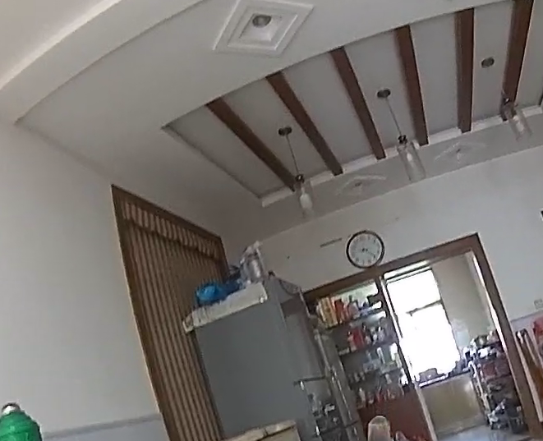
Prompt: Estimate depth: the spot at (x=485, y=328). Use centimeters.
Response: The camera is 442.7 centimeters from the spot at (x=485, y=328).

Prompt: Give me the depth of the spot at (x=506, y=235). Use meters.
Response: I'd say 4.400 meters.

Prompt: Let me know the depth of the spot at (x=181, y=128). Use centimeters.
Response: About 315.7 centimeters from the camera.

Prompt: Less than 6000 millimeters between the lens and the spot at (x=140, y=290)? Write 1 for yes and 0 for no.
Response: 1

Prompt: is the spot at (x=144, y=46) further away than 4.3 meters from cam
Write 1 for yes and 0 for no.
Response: 0

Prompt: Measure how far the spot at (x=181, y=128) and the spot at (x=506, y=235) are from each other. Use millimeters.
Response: 3093 millimeters or so.

